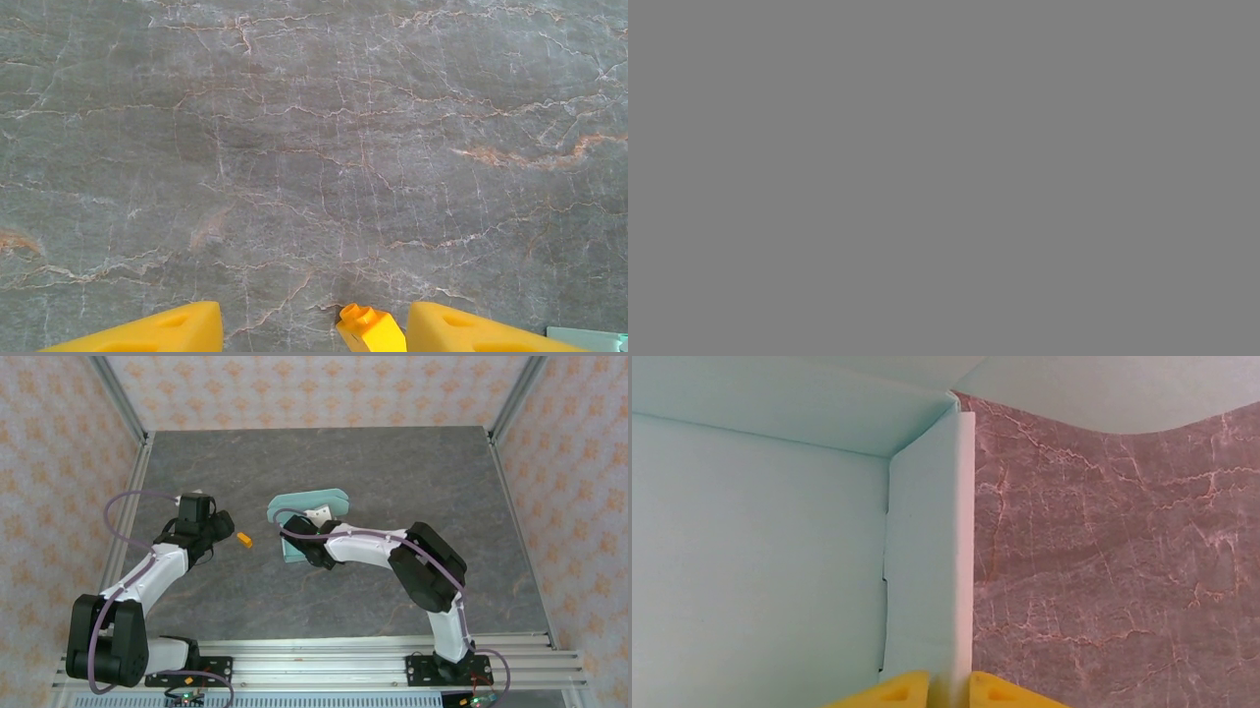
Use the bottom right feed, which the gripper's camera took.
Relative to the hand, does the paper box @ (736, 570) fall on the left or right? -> My answer: left.
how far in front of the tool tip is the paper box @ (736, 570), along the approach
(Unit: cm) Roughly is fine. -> 2 centimeters or so.
